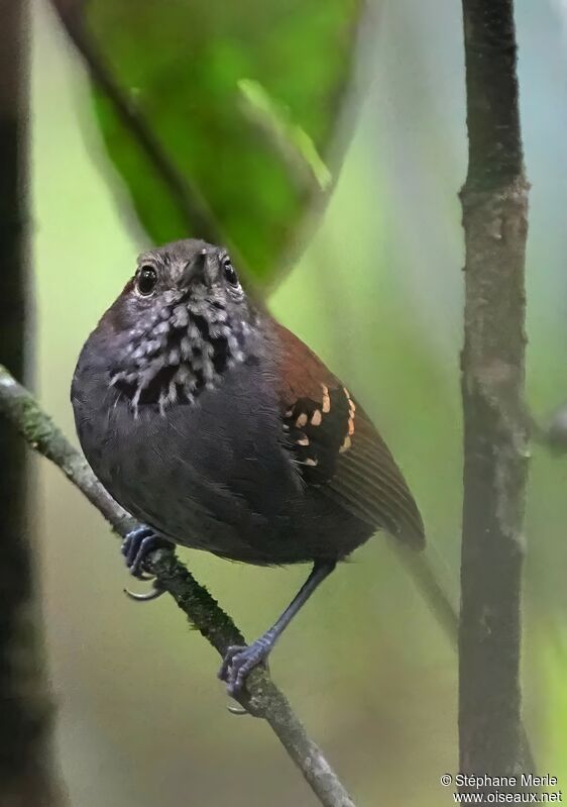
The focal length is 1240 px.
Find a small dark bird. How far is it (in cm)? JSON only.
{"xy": [229, 431], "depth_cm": 22.3}
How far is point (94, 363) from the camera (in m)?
0.23
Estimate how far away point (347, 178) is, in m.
0.25
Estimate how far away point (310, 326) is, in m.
0.26
